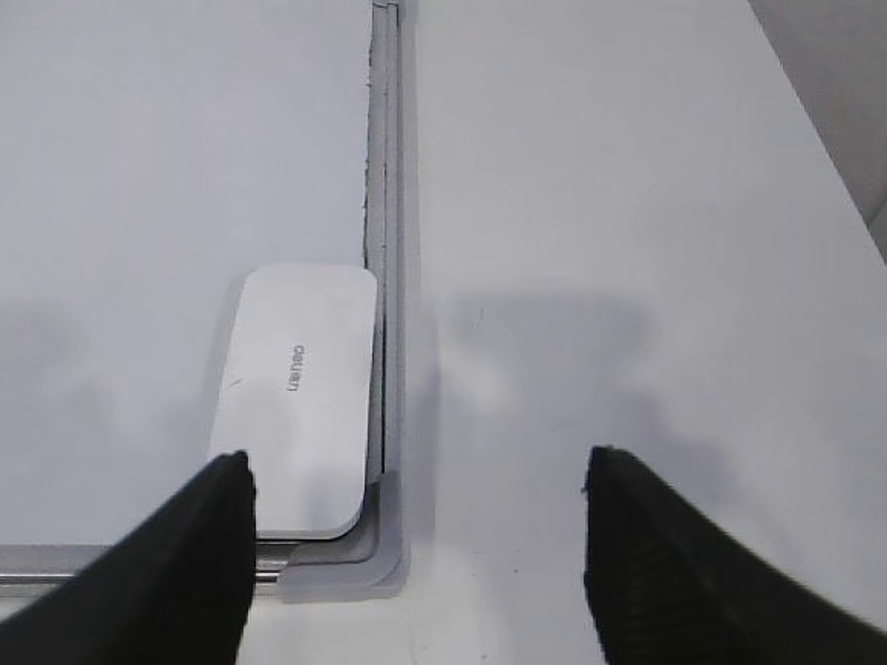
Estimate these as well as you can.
Prompt: Quick one: fingertip distance to the white eraser? Round it.
Response: 19cm

